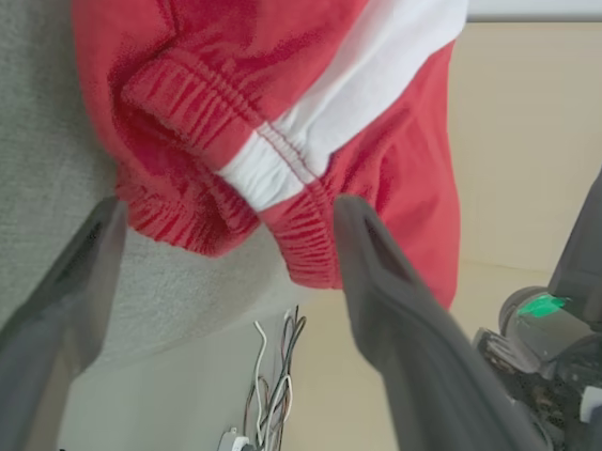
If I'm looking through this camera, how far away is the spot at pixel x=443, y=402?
0.071 metres
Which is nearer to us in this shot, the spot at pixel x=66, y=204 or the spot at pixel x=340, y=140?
the spot at pixel x=340, y=140
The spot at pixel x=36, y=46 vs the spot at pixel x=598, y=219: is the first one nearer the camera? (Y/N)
Y
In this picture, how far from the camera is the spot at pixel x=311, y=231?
0.128 metres
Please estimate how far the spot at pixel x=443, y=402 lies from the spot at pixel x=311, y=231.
0.064 metres
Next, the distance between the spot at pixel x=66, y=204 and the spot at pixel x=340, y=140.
0.080 metres
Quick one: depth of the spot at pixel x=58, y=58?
0.125 metres
